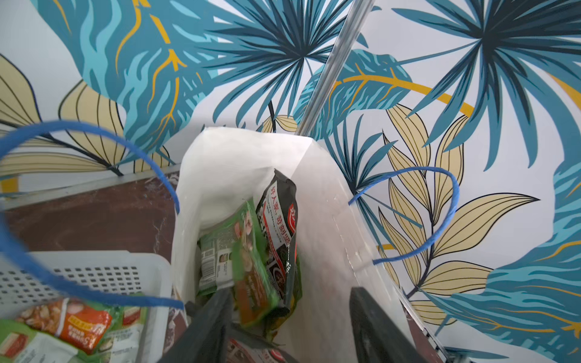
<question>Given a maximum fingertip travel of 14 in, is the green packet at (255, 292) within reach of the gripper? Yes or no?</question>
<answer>Yes.</answer>
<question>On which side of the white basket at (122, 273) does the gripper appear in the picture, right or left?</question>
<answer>Right.</answer>
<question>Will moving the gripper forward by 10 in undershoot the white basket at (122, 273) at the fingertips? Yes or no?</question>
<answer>No.</answer>
